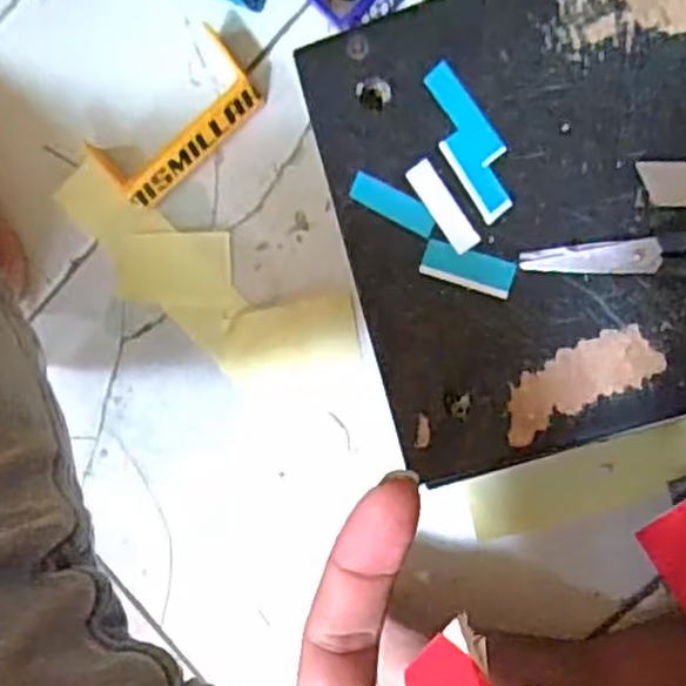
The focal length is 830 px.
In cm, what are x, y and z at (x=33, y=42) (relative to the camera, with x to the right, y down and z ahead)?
(-19.0, -18.2, 61.1)

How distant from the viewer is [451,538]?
0.491 metres

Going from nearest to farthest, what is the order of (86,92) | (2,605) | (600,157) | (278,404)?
(2,605) < (600,157) < (278,404) < (86,92)

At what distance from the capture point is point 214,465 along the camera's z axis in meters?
0.547

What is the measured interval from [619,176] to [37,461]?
0.270 m

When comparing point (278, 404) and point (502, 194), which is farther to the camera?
point (278, 404)

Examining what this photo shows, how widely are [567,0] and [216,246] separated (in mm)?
270

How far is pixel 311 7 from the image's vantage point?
542mm

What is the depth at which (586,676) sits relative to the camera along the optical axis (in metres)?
0.419

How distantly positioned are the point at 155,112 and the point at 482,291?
0.967 feet

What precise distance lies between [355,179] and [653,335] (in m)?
0.149

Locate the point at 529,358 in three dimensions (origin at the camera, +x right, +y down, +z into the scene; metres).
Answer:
(0.083, 0.008, 0.363)

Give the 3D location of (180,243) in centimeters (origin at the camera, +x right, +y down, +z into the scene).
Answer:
(-9.9, -5.7, 56.9)

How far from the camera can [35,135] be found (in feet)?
1.987

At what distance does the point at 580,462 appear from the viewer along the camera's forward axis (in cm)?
47.2

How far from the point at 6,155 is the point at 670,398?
1.524ft

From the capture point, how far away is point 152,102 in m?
0.581

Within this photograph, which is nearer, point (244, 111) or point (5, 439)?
point (5, 439)

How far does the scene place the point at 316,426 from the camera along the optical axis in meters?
0.529

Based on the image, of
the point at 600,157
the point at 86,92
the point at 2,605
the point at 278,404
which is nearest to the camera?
the point at 2,605

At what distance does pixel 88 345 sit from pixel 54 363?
25 millimetres

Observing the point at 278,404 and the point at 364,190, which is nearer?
the point at 364,190

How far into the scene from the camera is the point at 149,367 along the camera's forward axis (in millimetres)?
569
